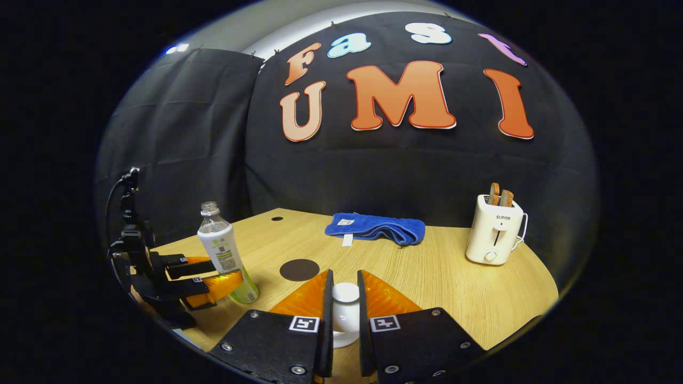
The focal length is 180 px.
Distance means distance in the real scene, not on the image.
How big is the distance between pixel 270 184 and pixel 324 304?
0.914m

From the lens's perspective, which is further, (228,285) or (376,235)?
(376,235)

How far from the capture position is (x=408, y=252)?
0.409m

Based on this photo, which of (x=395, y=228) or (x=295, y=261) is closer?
(x=295, y=261)

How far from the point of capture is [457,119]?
37.4cm

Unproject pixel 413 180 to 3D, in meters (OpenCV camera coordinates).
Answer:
(0.229, -0.059, 0.519)

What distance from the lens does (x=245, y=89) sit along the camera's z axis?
865mm

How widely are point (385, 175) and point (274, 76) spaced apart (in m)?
1.027

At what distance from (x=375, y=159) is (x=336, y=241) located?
334mm

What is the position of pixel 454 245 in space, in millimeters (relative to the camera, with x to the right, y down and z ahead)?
(321, 160, 396)

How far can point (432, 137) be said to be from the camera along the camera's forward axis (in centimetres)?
44.3

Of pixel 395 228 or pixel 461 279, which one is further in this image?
pixel 395 228

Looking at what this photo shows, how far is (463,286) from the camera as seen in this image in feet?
0.738

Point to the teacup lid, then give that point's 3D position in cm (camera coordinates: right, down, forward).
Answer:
(344, 292), at (0.1, 8.3, 11.0)

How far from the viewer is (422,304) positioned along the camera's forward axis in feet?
0.695

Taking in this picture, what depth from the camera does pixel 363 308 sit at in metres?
0.085

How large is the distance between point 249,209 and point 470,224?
4.059ft

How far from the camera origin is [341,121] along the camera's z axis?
0.590 meters
